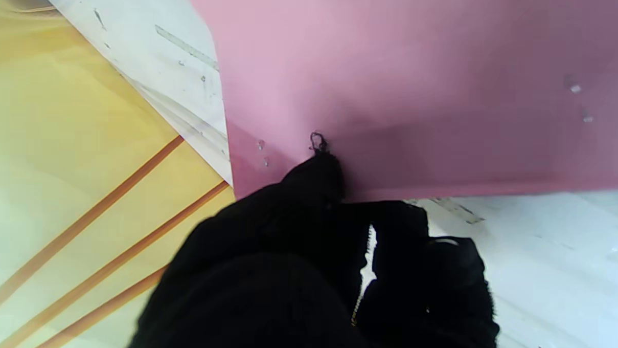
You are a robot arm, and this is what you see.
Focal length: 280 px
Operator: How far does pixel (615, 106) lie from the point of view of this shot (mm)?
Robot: 73mm
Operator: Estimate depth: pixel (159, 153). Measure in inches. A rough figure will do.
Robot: 15in
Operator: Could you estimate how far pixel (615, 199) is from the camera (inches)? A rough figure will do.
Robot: 3in
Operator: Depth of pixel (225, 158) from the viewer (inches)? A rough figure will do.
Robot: 13in
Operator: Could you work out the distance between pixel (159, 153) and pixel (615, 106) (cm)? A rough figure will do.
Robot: 42cm
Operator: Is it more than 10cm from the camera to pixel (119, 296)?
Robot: yep
